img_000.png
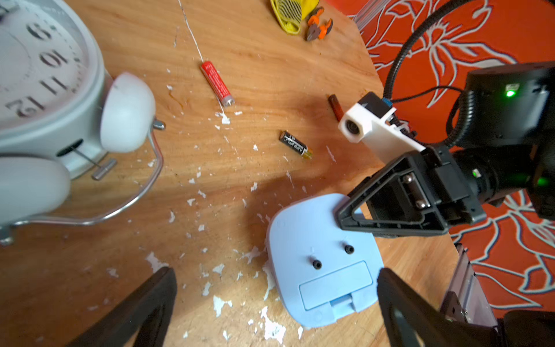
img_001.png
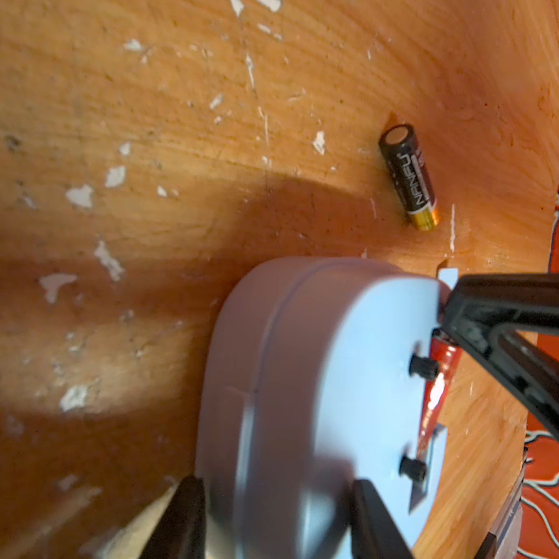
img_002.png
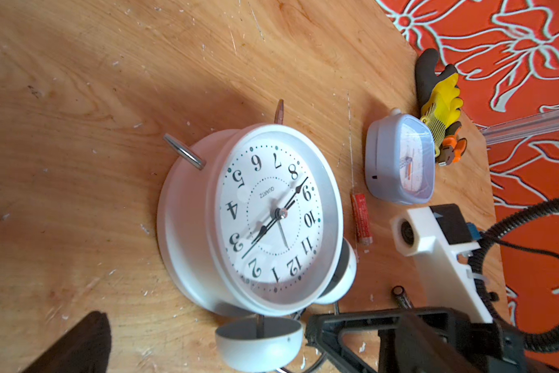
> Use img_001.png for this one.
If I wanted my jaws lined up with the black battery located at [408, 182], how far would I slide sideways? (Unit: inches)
right 2.0
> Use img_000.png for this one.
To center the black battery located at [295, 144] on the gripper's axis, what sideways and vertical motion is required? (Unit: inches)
right 0.8, up 0.0
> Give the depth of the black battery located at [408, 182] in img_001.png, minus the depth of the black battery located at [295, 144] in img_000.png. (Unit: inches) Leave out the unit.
-3.4
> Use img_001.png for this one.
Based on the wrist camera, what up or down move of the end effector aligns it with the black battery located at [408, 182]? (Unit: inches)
up 1.9
